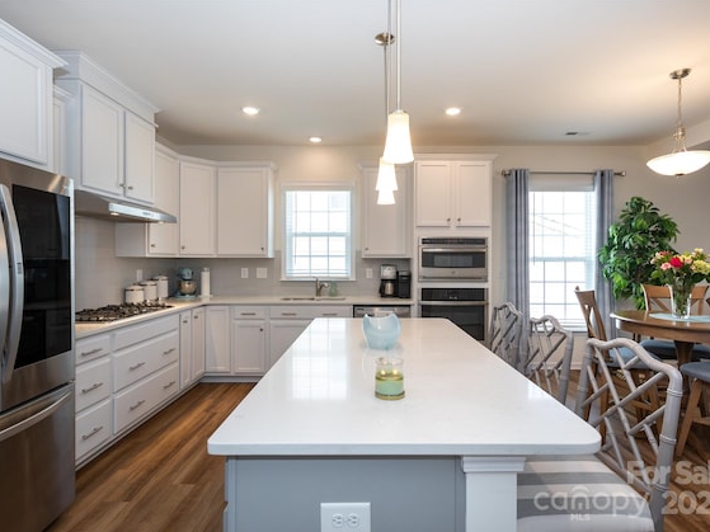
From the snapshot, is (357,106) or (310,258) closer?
(357,106)

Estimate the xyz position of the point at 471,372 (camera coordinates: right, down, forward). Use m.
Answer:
(0.44, 0.41, 1.51)

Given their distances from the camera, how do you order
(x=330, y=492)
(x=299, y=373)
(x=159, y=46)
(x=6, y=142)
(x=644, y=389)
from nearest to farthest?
1. (x=330, y=492)
2. (x=644, y=389)
3. (x=299, y=373)
4. (x=6, y=142)
5. (x=159, y=46)

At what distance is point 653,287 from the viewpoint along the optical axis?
143 inches

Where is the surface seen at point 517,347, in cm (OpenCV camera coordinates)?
(97, 49, 238)

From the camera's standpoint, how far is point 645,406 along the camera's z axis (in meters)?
2.45

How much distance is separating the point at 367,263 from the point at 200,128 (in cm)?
229

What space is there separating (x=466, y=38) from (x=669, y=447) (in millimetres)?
2271

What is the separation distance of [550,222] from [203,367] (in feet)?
13.7

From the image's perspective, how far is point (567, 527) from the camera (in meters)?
1.09

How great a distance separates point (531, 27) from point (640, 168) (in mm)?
3272

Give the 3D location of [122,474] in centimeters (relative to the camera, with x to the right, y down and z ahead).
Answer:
(-139, 124, 236)

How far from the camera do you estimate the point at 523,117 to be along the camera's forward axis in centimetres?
369

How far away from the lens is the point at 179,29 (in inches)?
90.5

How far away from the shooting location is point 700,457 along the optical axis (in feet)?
8.33

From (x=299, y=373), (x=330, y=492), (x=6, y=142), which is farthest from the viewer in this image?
(x=6, y=142)

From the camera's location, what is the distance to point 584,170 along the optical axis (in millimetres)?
4577

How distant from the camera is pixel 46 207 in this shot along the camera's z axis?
1764mm

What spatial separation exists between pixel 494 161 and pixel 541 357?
3033 mm

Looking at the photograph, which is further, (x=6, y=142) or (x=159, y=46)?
(x=159, y=46)

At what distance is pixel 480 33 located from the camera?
91.8 inches

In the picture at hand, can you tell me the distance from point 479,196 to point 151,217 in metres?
3.08
